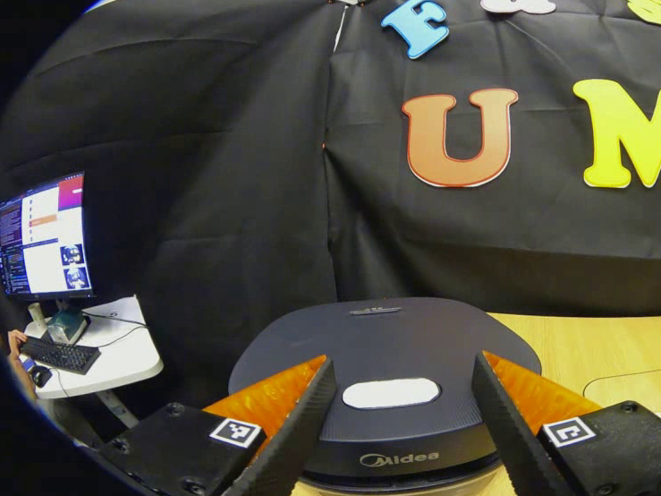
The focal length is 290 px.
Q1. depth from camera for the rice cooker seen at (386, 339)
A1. 20.6 cm

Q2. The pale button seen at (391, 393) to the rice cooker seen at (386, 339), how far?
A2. 7.0 cm

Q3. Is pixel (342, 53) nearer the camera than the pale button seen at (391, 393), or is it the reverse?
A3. the pale button seen at (391, 393)

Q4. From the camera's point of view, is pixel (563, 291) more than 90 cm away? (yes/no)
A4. no

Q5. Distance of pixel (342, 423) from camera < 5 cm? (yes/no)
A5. no

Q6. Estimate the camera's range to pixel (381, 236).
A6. 79.8 cm

